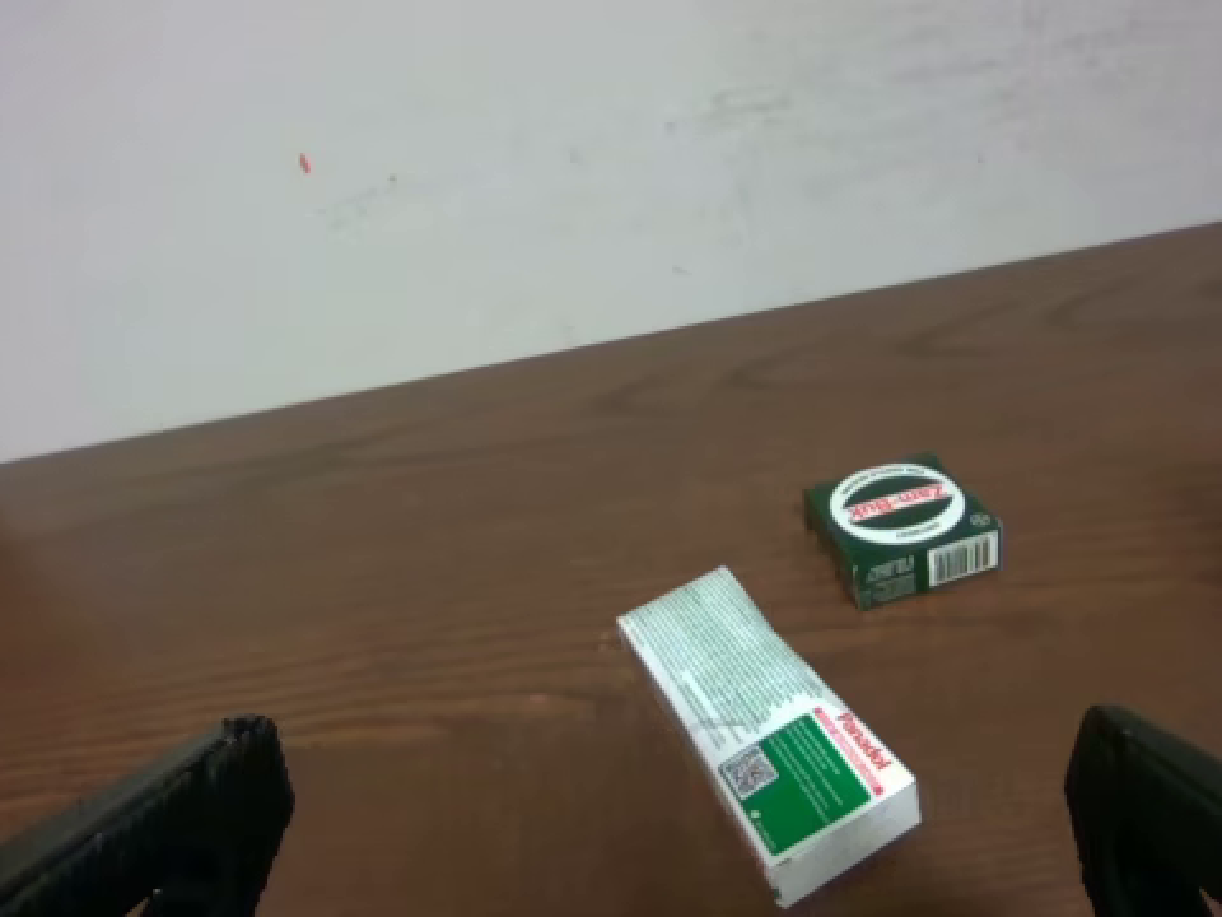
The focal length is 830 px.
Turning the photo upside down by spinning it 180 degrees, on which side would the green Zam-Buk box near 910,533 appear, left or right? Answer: left
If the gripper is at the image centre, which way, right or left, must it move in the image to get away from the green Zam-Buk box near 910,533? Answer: left
